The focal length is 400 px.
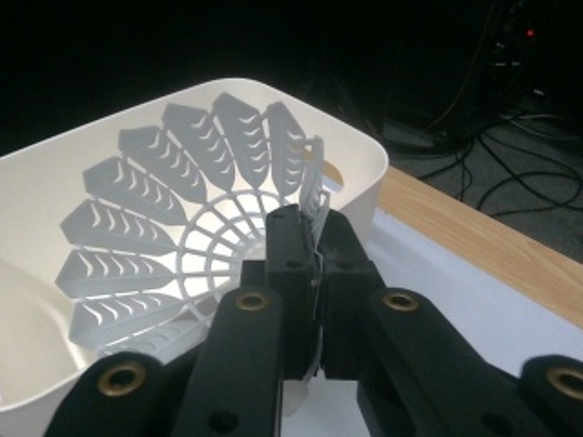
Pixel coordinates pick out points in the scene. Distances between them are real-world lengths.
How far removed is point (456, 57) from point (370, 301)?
140.3cm

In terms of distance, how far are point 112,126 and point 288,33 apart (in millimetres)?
1227

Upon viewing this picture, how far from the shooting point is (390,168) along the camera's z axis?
52.0 cm

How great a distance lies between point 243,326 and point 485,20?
135.3 cm

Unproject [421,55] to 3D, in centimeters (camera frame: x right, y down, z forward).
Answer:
(42.4, -53.4, 132.5)

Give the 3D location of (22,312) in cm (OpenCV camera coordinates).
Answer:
(-20.2, 7.1, 28.2)

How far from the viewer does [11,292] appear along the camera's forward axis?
0.920 feet

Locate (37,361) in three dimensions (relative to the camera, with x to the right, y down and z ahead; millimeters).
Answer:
(-176, 99, 260)

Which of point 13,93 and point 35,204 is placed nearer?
point 35,204

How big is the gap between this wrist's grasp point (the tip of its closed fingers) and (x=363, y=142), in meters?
0.17

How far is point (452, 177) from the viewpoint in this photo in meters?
1.51

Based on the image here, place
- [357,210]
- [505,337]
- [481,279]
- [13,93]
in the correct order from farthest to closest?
[13,93] → [481,279] → [505,337] → [357,210]

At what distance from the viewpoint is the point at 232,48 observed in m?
1.25

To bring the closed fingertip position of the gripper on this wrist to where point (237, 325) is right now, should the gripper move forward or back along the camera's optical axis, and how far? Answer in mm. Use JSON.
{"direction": "back", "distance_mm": 47}

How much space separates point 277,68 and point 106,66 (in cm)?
60.3

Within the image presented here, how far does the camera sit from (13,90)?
0.91 meters

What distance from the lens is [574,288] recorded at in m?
0.39

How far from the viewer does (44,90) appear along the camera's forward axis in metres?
0.96

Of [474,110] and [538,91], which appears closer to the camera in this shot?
[474,110]

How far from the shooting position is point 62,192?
0.29m

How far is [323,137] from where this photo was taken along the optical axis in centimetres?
29.8

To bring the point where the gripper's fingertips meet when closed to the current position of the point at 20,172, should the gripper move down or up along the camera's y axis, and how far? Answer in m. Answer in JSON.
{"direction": "up", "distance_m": 0.038}

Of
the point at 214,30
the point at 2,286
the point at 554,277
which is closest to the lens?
the point at 2,286

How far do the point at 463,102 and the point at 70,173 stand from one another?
1.39 meters

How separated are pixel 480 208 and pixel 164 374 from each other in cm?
147.8

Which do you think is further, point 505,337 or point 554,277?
point 554,277

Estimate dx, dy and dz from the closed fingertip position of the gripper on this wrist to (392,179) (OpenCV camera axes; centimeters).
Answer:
(12.4, -5.5, 39.2)
